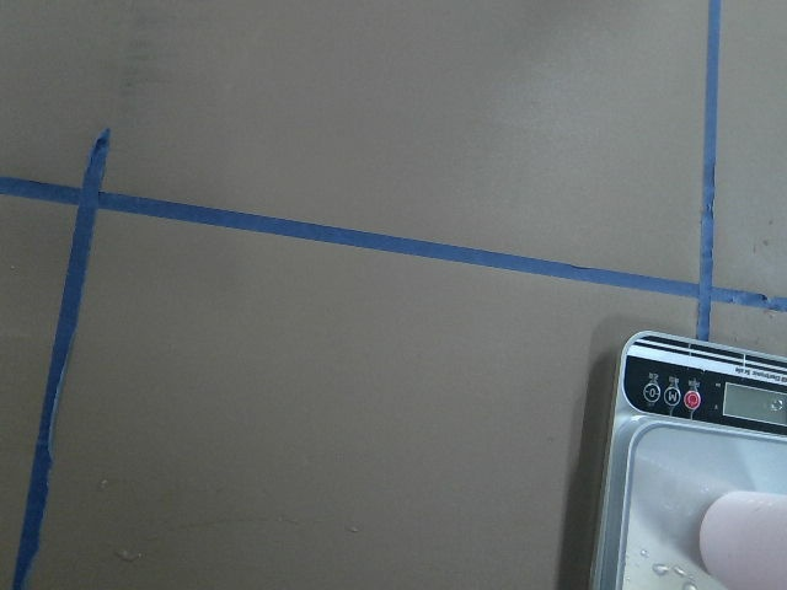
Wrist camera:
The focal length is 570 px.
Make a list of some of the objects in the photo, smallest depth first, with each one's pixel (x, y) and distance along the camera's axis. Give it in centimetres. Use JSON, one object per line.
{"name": "pink cylindrical object", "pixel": [743, 535], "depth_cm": 30.9}
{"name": "blue tape strip", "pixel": [9, 186], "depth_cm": 31.6}
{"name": "blue tape strip", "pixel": [76, 271], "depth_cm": 31.9}
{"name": "blue tape strip", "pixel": [116, 202], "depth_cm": 32.6}
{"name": "silver electronic scale", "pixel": [695, 423], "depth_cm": 36.0}
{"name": "blue tape strip", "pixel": [731, 296], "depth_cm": 40.3}

